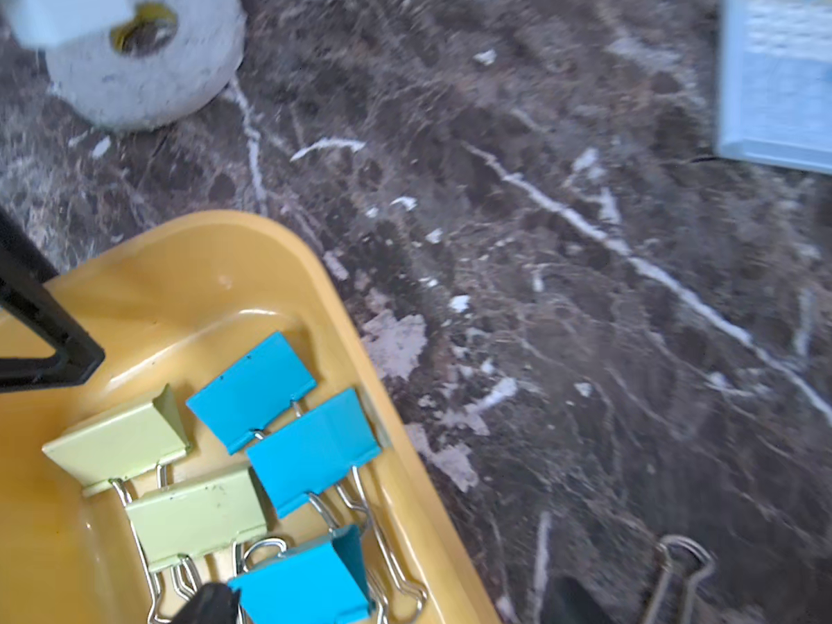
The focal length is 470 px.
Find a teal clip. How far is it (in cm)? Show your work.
Pixel: (304, 592)
Opposite edges: (251, 617), (365, 569)
Span in pixels = √((365 - 251)² + (617 - 569)²) = 124 px
Real span ≈ 5.0 cm
Distance = focal length × real span / span in pixels = 470 × 5.0 / 124 = 19.0 cm
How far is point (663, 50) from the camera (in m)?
0.27
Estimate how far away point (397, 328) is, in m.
0.24
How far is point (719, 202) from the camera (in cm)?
24.5
